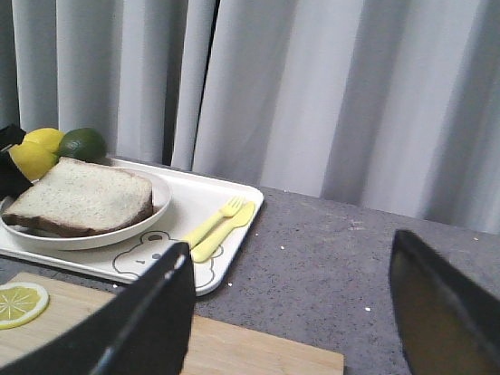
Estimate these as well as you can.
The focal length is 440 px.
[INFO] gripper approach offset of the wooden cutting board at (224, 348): 20 centimetres.
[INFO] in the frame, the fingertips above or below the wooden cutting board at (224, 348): Above.
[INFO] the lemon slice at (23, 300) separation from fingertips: 39 centimetres.
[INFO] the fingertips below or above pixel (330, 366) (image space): Above.
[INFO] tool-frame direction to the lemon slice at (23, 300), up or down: Down.
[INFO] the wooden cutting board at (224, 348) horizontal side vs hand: Left.
